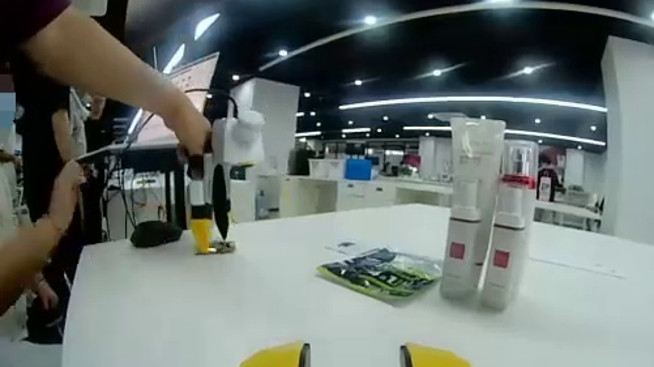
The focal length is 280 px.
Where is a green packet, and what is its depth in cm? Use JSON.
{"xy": [385, 274], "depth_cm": 32.3}
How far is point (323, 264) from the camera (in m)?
0.363
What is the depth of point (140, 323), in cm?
17.0
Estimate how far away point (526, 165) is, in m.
0.235
